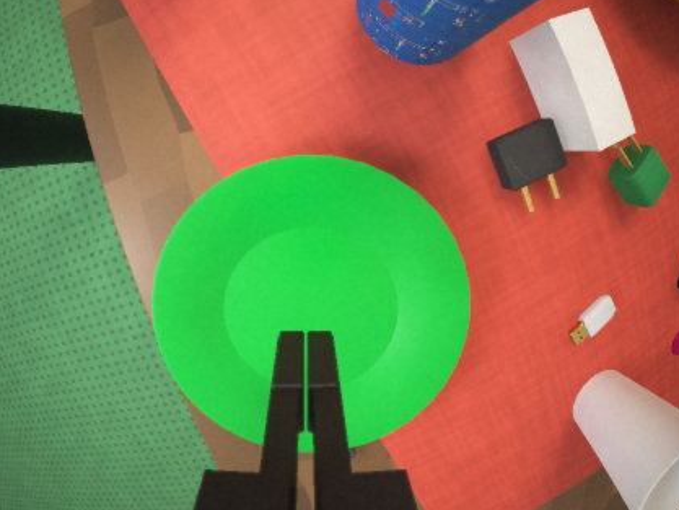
Taking the block located at (x=575, y=82) as the reference, how far behind it is the plug located at (x=528, y=157) in depth? Answer: The gap is 3.5 cm.
Depth difference? the spot at pixel (x=538, y=364) vs. the cup located at (x=645, y=445). Answer: by 7.3 cm
Pick the farther one: the spot at pixel (x=48, y=411) or the spot at pixel (x=389, y=64). Answer: The spot at pixel (x=48, y=411), I'd say.
i need the depth for the plate located at (x=305, y=277) Answer: Roughly 22.0 cm.
What's the camera's distance to the spot at pixel (x=323, y=268)? Answer: 22.0 cm or so.
how far is the cup located at (x=645, y=445) from the block located at (x=575, y=82) in real life Answer: 19.9 cm or so.
The spot at pixel (x=608, y=442) is how far from the camera? Answer: About 20.6 cm.
Work out how far the plug located at (x=528, y=157) is from the plate located at (x=305, y=277). Answer: Straight line: 13.6 cm.
